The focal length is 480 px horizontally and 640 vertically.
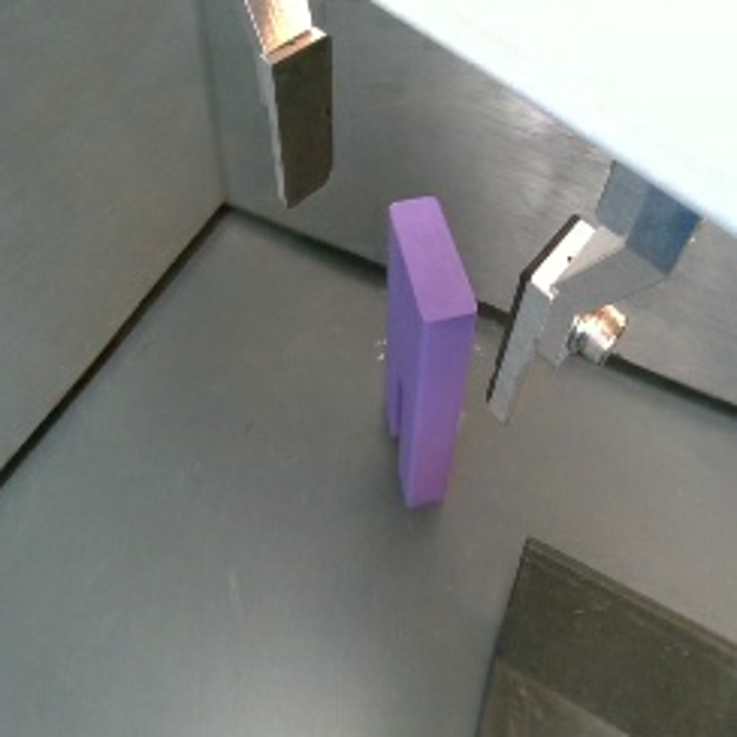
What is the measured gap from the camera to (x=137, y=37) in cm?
31.6

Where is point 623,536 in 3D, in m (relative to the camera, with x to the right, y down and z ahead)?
(0.124, 0.061, 0.229)

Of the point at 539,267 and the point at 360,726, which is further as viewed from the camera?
the point at 360,726

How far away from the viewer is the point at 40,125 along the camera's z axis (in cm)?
27.2

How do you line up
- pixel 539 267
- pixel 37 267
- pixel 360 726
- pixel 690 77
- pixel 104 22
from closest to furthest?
pixel 690 77
pixel 539 267
pixel 360 726
pixel 37 267
pixel 104 22

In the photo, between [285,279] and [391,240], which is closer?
[391,240]

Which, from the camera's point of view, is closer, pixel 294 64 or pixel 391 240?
pixel 294 64

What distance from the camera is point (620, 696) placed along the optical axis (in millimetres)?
182

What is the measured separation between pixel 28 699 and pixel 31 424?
109 millimetres

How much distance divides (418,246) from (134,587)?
0.572 ft

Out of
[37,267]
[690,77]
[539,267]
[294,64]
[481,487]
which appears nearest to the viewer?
[690,77]

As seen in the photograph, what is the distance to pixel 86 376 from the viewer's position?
28.2 centimetres

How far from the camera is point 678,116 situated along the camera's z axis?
0.06 meters

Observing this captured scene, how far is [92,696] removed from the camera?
196mm

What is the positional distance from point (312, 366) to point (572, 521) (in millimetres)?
154

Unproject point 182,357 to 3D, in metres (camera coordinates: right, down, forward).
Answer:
(-0.113, -0.005, 0.288)

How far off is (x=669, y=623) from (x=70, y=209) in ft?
1.12

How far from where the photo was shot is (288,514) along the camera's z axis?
0.24m

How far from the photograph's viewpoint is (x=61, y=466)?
0.25 metres

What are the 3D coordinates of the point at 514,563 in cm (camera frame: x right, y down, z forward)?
(6.9, 6.9, 22.3)

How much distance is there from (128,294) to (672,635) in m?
0.32

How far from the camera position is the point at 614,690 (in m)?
0.18

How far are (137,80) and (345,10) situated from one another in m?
0.14
